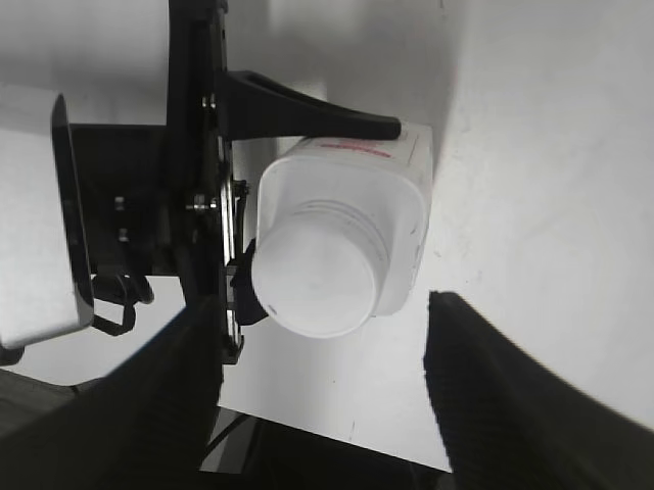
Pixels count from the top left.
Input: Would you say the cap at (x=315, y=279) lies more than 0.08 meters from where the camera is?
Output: yes
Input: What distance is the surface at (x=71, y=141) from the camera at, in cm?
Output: 15.1 centimeters
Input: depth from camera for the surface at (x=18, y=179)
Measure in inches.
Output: 5.4 inches
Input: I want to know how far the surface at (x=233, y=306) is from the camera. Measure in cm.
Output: 23.8 centimeters
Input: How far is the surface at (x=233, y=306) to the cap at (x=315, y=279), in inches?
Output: 3.9 inches
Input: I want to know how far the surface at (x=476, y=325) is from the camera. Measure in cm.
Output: 9.9 centimeters
